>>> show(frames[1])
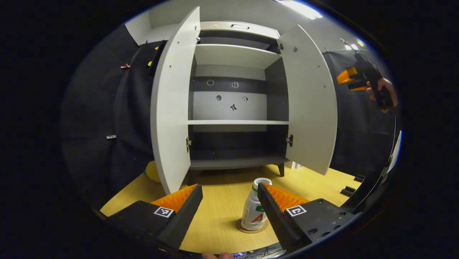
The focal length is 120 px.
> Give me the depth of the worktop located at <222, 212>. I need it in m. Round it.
approx. 0.31 metres
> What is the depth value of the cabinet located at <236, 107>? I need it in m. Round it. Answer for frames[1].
approx. 0.73 metres
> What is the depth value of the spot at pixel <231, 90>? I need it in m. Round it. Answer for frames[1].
approx. 0.71 metres
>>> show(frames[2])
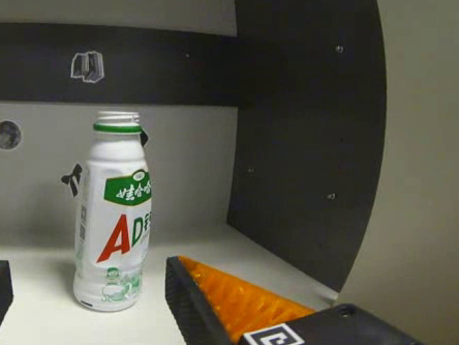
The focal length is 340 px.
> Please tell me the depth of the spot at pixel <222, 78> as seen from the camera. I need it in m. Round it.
approx. 0.48 metres
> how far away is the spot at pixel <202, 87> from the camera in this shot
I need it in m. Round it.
approx. 0.47 metres
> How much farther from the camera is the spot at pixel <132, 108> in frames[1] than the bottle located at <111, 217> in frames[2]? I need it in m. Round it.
0.45 metres
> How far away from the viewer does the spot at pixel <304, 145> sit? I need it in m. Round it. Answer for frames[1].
approx. 0.39 metres
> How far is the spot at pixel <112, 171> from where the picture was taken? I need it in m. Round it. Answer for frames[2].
approx. 0.24 metres
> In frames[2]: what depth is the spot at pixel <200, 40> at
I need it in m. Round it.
approx. 0.45 metres
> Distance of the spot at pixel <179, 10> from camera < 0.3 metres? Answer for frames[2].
no
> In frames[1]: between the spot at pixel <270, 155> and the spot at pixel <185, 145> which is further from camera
the spot at pixel <270, 155>
